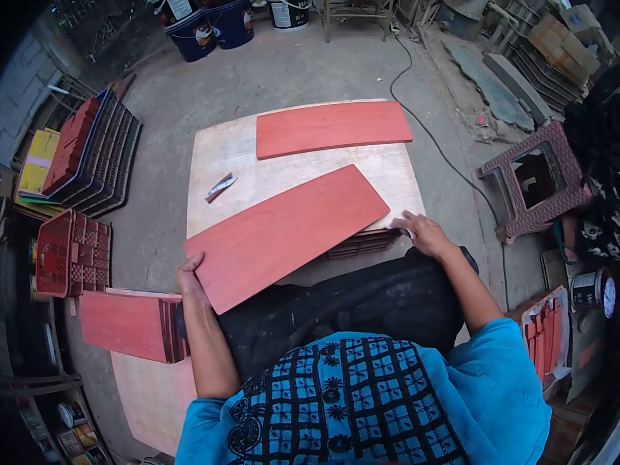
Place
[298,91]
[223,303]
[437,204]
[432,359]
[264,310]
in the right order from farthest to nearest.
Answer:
[298,91] → [437,204] → [264,310] → [223,303] → [432,359]

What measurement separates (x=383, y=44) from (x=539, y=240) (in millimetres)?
1485

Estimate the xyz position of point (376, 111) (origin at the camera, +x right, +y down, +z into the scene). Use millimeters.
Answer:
(176, -333, 574)

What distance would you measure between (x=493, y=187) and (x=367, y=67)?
2.968 feet

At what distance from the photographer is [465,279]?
0.342 meters

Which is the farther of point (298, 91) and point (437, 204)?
point (298, 91)

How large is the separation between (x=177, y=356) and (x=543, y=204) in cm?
118.6

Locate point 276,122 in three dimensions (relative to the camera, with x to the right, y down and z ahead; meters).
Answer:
(-0.098, -0.305, 0.608)

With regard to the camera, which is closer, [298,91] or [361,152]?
[361,152]

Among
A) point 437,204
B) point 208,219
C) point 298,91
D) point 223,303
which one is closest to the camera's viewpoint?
point 223,303

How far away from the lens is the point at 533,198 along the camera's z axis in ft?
2.551

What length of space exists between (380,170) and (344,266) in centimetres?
38.8

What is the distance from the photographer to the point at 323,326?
0.420 m

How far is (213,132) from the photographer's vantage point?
0.644m

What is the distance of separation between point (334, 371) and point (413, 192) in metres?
0.456

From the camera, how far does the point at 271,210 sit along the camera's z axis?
458 mm

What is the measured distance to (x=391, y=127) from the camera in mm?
555

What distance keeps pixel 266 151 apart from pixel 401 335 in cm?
54.3

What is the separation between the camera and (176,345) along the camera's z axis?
45.2cm

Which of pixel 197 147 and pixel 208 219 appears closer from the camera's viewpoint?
pixel 208 219

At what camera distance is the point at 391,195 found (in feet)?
1.763

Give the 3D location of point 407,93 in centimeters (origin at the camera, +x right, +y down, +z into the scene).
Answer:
(48.1, -71.7, 99.3)

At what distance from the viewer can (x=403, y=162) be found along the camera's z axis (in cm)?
56.1
